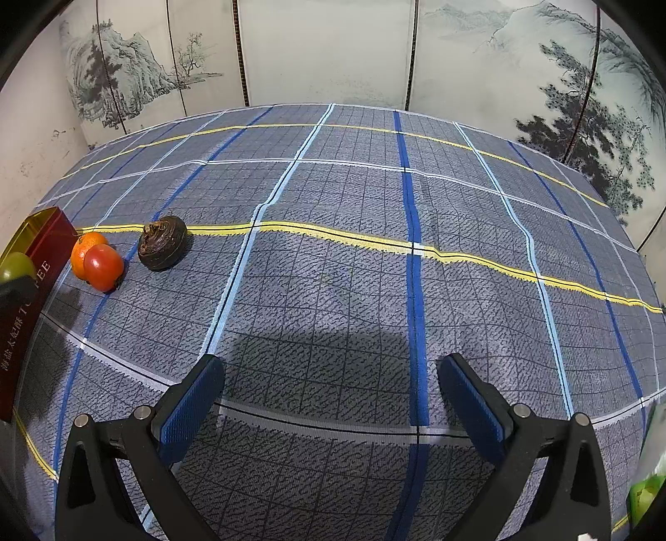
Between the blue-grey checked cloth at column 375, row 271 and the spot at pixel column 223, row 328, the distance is 89 mm.
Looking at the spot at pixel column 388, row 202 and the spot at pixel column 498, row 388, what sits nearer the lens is the spot at pixel column 498, row 388.
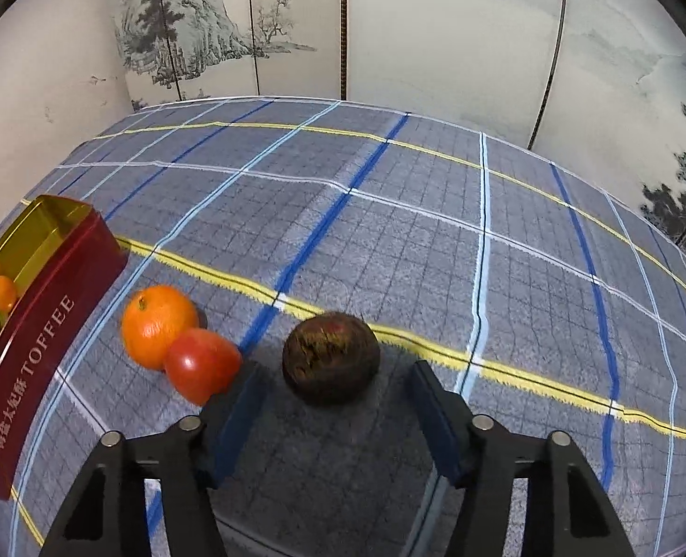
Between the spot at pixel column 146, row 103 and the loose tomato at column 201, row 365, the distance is 1783 mm.
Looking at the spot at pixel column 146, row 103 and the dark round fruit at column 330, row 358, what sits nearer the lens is the dark round fruit at column 330, row 358.
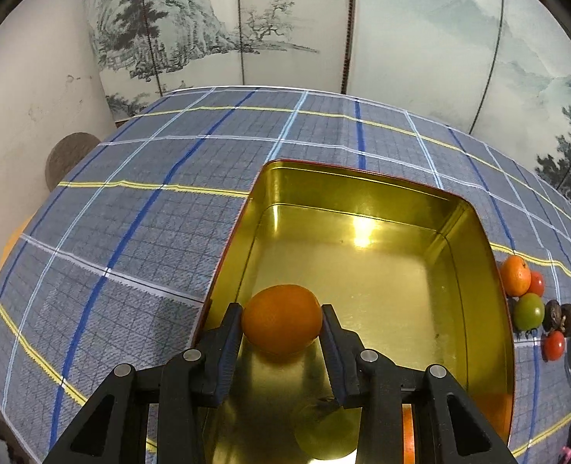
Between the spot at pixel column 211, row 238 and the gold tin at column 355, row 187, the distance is 120 mm.
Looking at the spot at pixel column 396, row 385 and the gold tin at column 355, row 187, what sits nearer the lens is the spot at pixel column 396, row 385.
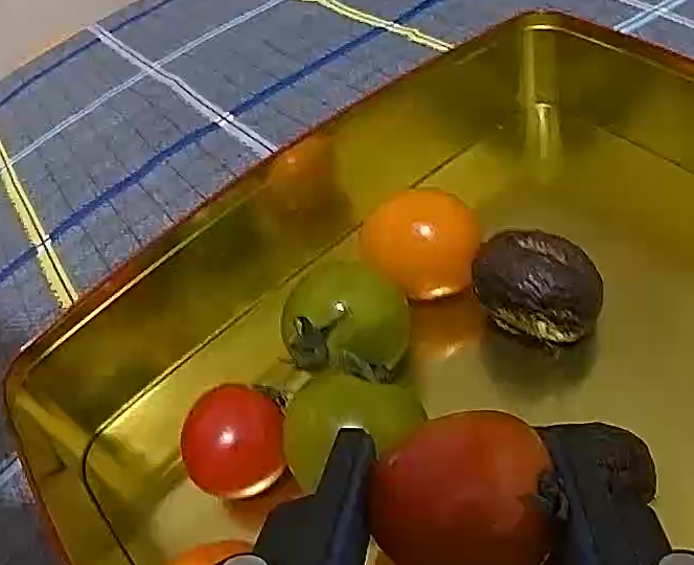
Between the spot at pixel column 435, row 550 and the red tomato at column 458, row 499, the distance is 10 mm.
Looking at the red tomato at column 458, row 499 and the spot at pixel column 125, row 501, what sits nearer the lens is the red tomato at column 458, row 499.
